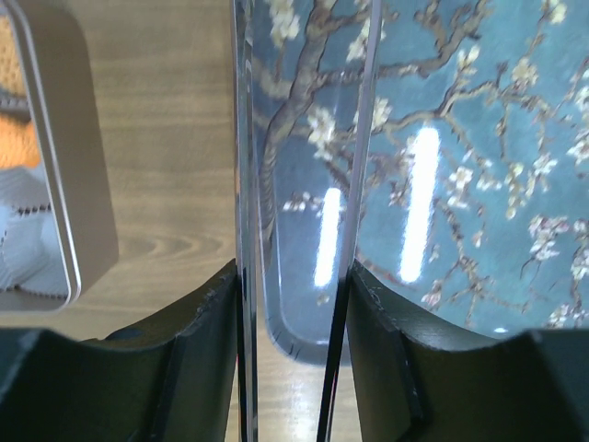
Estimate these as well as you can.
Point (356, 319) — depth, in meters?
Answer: 0.115 meters
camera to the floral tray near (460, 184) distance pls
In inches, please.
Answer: 10.0 inches
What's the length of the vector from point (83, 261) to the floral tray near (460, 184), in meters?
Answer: 0.258 meters
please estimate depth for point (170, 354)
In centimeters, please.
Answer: 6.5 centimeters
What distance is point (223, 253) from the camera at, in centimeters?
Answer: 27.8 centimeters
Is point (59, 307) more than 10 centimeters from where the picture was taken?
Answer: yes
